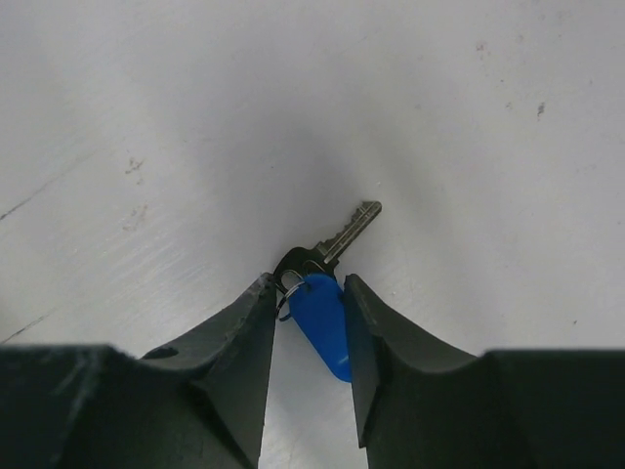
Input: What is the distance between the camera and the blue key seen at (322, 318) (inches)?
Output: about 5.7 inches
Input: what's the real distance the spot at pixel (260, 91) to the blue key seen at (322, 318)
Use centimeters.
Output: about 9.1 centimeters
